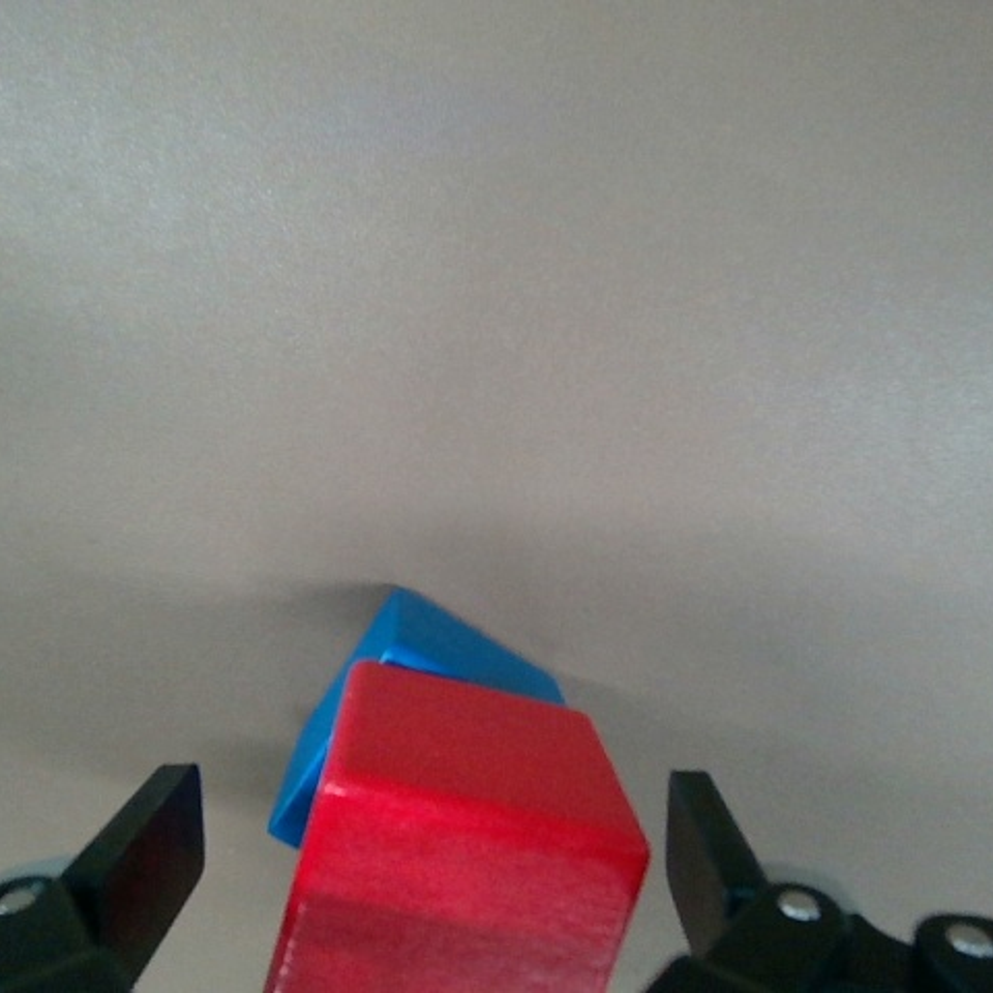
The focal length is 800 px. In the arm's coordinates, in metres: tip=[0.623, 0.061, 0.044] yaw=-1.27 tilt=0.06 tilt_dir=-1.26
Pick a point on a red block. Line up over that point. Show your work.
Red block: at (474, 849)
Where the gripper would land: (442, 791)
Gap right in the image ≈ 0.004 m
Gap up in the image ≈ 0.013 m, after correcting for the viewing angle (in raw pixels, the point is below the landing spot)
Image right, in the arm's axes = (cos(yaw), sin(yaw)) = (cos(-1.27), sin(-1.27)) = (0.296, -0.955)
Image up, in the arm's axes = (-sin(yaw), cos(yaw)) = (0.955, 0.296)
Move = gap right · image right + gap up · image up = 0.004 · (0.296, -0.955) + 0.013 · (0.955, 0.296) = (0.014, 0.000) m
New position = tip + move = (0.623, 0.061) + (0.014, 0.000) = (0.637, 0.061) m
Distance to move = √(0.014² + 0.000²) = 0.014 m
Lined up to begin with (within 0.02 m)? 0.014 < 0.02, so yes
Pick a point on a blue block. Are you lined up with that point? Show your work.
Blue block: at (414, 636)
Where the gripper would land: (442, 791)
Gap right in the image ≈ -0.005 m
Gap up in the image ≈ 0.030 m
Image right, in the arm's axes = (cos(yaw), sin(yaw)) = (cos(-1.27), sin(-1.27)) = (0.296, -0.955)
Image up, in the arm's axes = (-sin(yaw), cos(yaw)) = (0.955, 0.296)
Move = gap right · image right + gap up · image up = -0.005 · (0.296, -0.955) + 0.030 · (0.955, 0.296) = (0.027, 0.014) m
New position = tip + move = (0.623, 0.061) + (0.027, 0.014) = (0.650, 0.075) m
Distance to move = √(0.027² + 0.014²) = 0.030 m
Lined up (within 0.02 m)? 0.030 ≥ 0.02, so no
